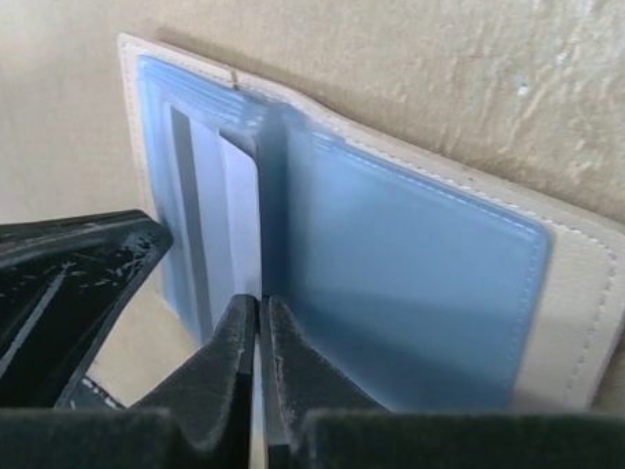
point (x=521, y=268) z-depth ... 4 in
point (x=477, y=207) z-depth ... 4 in
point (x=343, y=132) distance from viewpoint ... 5 in
